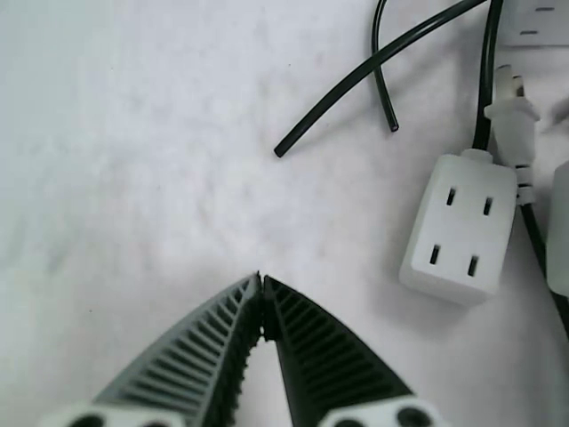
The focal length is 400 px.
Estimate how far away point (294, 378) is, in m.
0.092
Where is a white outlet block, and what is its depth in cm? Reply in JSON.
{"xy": [532, 22], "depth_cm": 14.3}
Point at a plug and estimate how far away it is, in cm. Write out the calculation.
Position in the image: (455, 253)
Edges: (443, 298), (487, 152)
Span in the image = √((487 − 443)² + (298 − 152)²) = 152 px
Physical span ≈ 4.9 cm
Depth = focal length × physical span / span in the image = 400 × 4.9 / 152 = 12.9 cm
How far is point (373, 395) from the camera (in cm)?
8.4
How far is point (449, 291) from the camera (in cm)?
12.6
